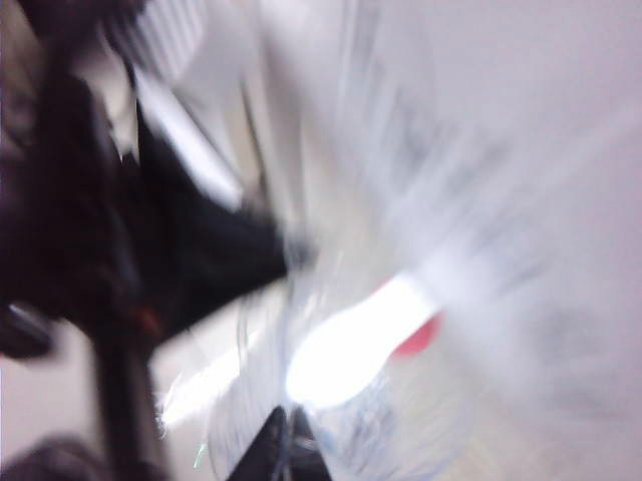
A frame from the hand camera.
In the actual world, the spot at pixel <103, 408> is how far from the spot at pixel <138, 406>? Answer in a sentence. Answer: The spot at pixel <103, 408> and the spot at pixel <138, 406> are 1cm apart.
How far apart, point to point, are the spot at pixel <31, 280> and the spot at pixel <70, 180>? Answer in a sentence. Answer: The segment joining the spot at pixel <31, 280> and the spot at pixel <70, 180> has a length of 3cm.
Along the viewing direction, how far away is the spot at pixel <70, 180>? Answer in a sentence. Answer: The camera sees the spot at pixel <70, 180> at a depth of 14cm.
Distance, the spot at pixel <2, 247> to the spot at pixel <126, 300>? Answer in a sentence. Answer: Taking depth into account, the spot at pixel <2, 247> and the spot at pixel <126, 300> are 4cm apart.
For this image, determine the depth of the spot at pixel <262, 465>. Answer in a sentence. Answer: The spot at pixel <262, 465> sits 8cm from the camera.
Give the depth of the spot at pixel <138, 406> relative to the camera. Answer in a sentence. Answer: The range from the camera to the spot at pixel <138, 406> is 14cm.
